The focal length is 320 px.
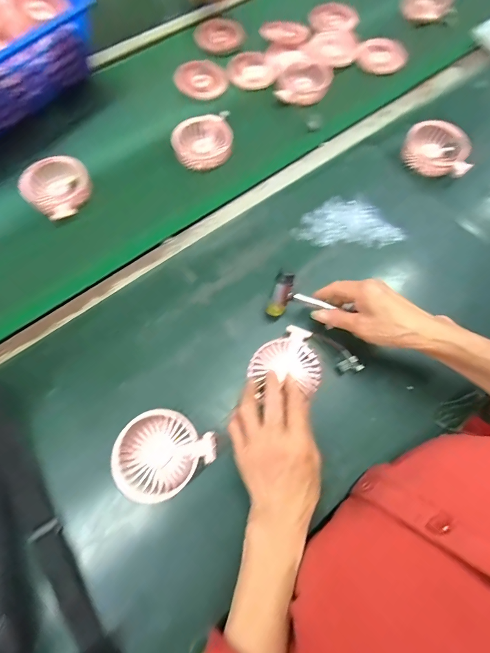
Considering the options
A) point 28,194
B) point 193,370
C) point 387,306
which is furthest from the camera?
point 28,194

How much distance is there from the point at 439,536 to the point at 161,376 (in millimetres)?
321

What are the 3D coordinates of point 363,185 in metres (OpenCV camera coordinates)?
(0.198, -0.236, 0.536)

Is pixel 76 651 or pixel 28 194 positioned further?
pixel 28 194

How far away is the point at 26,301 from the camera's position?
686 millimetres

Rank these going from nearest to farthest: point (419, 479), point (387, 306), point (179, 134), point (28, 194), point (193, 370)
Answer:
point (419, 479) → point (387, 306) → point (193, 370) → point (28, 194) → point (179, 134)

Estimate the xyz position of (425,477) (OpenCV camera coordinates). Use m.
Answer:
(0.160, 0.134, 0.284)

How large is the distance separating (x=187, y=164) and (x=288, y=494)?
0.499 metres

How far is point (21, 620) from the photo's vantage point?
31.0 cm

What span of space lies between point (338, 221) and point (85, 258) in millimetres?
585

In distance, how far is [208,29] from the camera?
0.603 meters

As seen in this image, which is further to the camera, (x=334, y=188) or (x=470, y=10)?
(x=470, y=10)

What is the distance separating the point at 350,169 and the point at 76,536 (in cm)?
63.4

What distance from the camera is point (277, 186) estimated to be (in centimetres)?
50.7

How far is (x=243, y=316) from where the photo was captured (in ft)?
1.422

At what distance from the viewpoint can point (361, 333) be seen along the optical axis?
0.354 meters

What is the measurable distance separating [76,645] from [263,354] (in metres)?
0.342

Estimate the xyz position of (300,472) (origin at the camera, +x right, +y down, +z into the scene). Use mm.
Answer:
(54, 141, 309)

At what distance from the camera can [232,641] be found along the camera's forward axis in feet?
0.900

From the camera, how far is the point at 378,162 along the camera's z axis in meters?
0.526

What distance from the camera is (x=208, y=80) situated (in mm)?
572

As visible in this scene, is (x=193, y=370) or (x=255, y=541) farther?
(x=193, y=370)

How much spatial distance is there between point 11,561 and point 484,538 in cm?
42.0
